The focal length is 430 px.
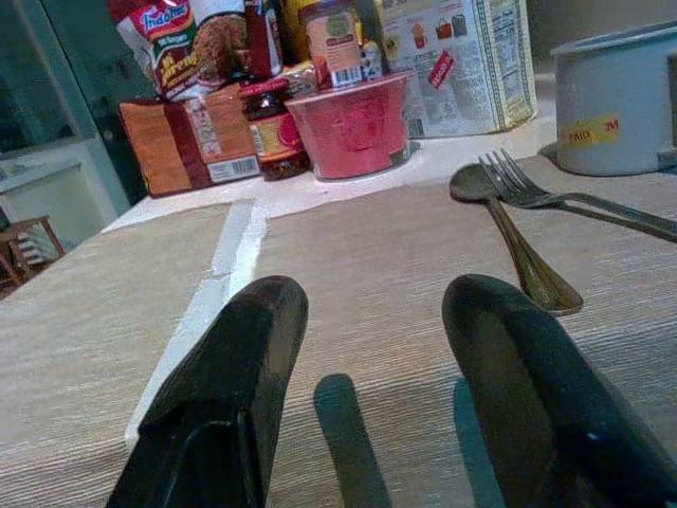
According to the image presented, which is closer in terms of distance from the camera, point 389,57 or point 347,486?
point 347,486

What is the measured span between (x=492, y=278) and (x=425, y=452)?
0.301 feet

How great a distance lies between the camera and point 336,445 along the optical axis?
0.155m

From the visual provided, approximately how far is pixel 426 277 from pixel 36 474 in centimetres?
17.0

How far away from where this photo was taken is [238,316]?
3.18 inches

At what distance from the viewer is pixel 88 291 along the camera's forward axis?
29.3 cm

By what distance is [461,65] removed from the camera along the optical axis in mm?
430

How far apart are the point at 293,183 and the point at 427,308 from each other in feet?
1.026

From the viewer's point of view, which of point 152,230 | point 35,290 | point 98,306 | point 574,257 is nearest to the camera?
point 574,257

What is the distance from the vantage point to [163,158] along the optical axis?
53.3cm

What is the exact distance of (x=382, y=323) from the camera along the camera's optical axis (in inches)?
7.05

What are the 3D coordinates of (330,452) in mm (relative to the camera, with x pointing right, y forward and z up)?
(-3, 157, -74)

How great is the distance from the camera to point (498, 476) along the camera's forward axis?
7.9 cm

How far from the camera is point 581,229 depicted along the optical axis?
21.1 cm

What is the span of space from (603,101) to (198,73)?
0.423m

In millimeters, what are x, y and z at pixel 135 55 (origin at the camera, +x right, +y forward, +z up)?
(-242, 508, 235)

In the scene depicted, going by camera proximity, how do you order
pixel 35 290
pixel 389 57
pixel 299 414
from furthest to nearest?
pixel 389 57
pixel 35 290
pixel 299 414

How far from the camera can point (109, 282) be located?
0.301 m

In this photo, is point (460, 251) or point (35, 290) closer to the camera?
point (460, 251)

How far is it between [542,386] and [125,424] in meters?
0.150

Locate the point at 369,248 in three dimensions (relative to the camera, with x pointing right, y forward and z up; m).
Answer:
(0.018, 0.251, 0.002)

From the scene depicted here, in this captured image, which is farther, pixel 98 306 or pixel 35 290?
pixel 35 290

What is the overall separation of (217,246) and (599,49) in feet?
0.907
